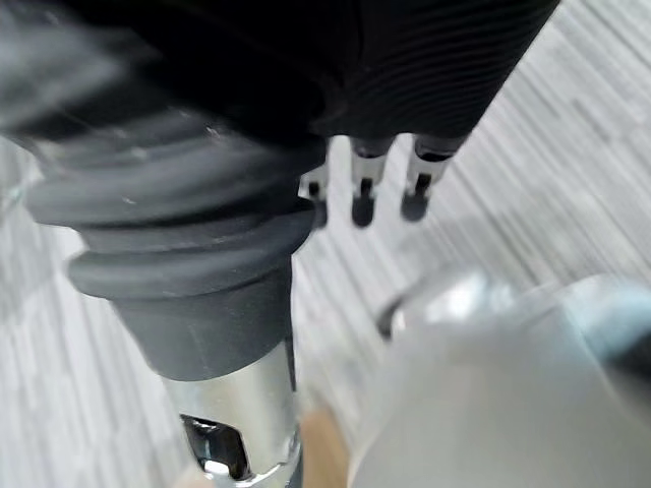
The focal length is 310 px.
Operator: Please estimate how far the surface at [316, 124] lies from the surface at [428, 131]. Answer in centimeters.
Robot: around 3.7 centimeters
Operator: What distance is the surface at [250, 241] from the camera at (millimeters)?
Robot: around 67 millimeters
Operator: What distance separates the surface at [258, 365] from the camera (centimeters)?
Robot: around 8.5 centimeters
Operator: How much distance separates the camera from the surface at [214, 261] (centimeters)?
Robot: around 6.4 centimeters
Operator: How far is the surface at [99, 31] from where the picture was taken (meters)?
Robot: around 0.043 meters
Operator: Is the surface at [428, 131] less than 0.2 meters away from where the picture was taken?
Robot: yep
